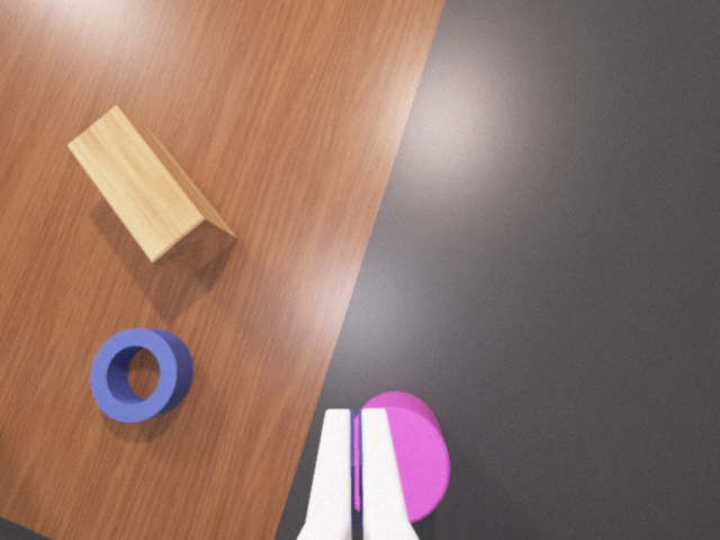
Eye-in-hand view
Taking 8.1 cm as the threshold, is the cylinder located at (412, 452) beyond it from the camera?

yes

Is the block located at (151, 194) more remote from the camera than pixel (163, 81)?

no

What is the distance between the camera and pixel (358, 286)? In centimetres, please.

25.7

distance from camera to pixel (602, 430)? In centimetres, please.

23.1

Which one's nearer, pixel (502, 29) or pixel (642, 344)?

pixel (642, 344)

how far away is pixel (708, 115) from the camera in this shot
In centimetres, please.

25.0

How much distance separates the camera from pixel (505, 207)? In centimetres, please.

25.5

